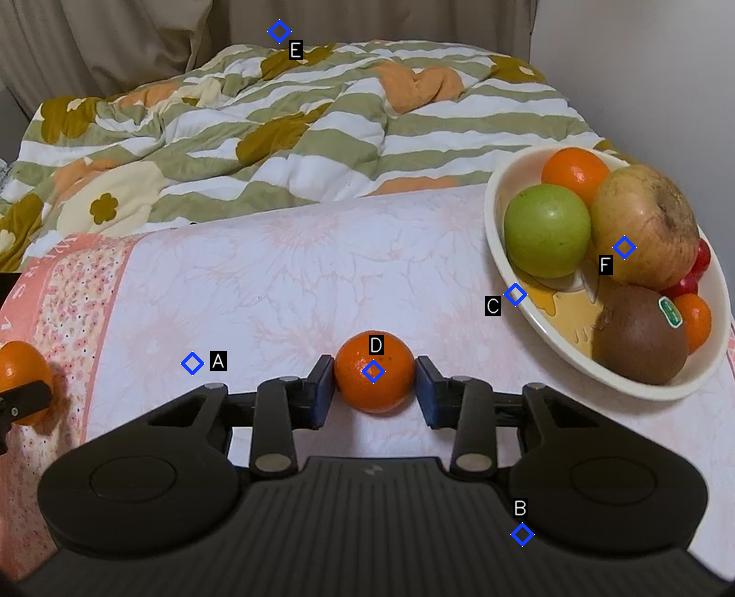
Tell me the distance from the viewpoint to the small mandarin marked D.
In this image, the depth of the small mandarin marked D is roughly 14.1cm.
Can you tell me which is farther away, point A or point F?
Between point A and point F, the object deeper in the scene is point A.
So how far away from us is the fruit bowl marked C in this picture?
From the look of it, the fruit bowl marked C is 15.3cm from the camera.
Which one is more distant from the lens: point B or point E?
Looking at point B and point E, the one further back is point E.
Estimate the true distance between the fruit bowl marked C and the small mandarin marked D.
The actual distance between the fruit bowl marked C and the small mandarin marked D is close to 7.5cm.
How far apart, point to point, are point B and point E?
The actual distance between point B and point E is close to 138.4cm.
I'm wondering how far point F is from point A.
The distance from point A to point F is 24.1cm.
